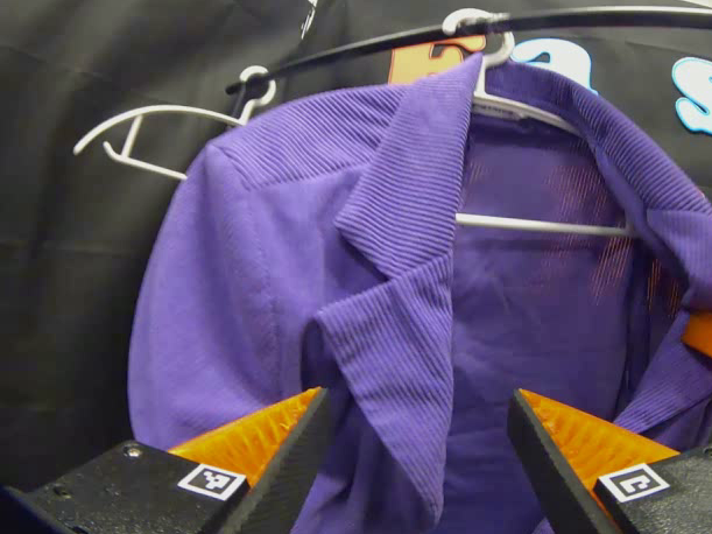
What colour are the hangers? White
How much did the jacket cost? Can't tell from the photo
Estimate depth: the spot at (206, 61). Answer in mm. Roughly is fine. 804 mm
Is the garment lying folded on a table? No, it's hanging on a hanger
